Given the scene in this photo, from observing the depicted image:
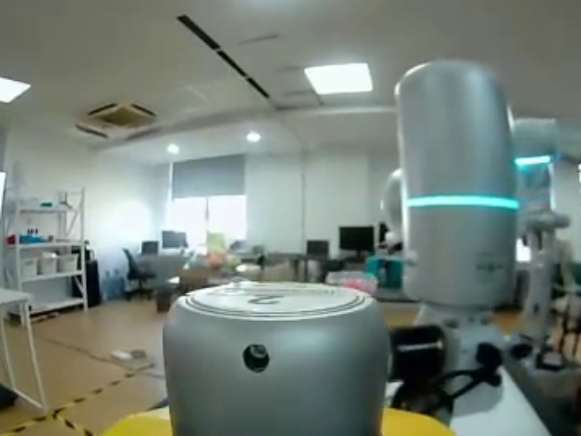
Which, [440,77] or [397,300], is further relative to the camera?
[397,300]

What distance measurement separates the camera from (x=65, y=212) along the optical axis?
4.33 meters

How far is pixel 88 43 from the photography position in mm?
2214

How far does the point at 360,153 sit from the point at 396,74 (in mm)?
2234

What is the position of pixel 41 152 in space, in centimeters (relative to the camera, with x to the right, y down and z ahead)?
(-351.9, -107.0, 394.2)

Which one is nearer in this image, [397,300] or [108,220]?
[397,300]

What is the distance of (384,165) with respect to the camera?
5232 mm

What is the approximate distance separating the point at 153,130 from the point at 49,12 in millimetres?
2993

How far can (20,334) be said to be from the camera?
2.75m

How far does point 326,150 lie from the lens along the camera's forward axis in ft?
17.58

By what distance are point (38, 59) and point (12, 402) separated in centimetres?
273.5

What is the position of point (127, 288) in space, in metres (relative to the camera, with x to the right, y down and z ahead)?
(-2.740, 1.132, 5.258)

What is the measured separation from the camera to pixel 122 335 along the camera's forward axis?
3159 millimetres

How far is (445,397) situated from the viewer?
0.697 ft

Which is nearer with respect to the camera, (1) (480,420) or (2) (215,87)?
(1) (480,420)

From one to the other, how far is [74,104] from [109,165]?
1.91 metres

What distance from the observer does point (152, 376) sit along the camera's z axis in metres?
2.23
